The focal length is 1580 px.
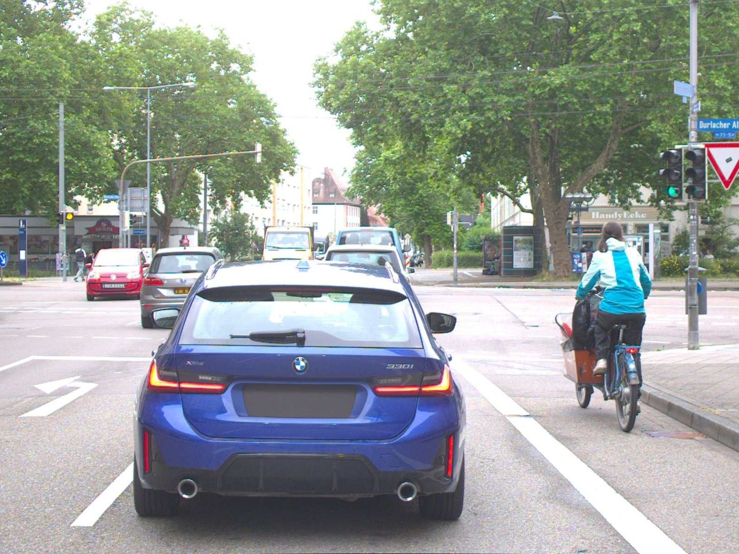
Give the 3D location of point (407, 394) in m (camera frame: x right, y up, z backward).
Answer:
(0.19, -0.58, -7.78)

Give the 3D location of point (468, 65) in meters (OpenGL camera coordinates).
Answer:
(4.33, 9.19, -69.32)

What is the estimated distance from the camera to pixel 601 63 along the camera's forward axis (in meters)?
68.3

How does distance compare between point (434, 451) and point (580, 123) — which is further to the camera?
point (580, 123)

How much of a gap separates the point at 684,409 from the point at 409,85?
53443 mm

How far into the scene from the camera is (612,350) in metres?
14.1

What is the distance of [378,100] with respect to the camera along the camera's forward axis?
6858cm

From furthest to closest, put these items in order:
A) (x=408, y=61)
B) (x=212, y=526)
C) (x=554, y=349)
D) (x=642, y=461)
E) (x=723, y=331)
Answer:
(x=408, y=61) → (x=723, y=331) → (x=554, y=349) → (x=642, y=461) → (x=212, y=526)

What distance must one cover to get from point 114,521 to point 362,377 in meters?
1.42

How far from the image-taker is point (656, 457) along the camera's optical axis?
39.6ft

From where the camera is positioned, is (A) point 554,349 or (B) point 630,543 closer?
(B) point 630,543

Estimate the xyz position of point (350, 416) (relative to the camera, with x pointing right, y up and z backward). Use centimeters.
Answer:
(-9, -68, -780)

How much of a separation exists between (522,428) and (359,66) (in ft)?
185

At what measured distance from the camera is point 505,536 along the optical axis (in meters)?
8.64

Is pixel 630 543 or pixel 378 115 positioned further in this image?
pixel 378 115

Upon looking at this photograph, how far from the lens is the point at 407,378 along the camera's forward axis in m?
7.79

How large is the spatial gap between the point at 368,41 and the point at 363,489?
212 ft

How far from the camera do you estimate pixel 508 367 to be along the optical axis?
70.0 feet

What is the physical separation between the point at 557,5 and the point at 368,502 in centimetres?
6616

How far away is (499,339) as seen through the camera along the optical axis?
90.1ft

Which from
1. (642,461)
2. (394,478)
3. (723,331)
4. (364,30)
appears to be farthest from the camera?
(364,30)

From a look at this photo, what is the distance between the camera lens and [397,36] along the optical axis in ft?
240

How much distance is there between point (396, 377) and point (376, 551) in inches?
36.8
